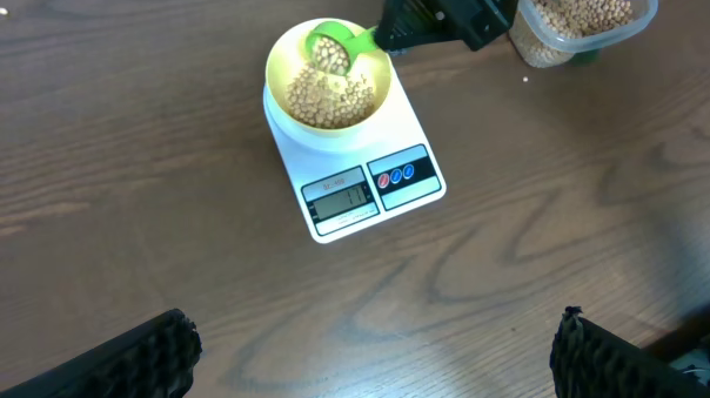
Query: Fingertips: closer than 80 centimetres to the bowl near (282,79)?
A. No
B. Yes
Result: B
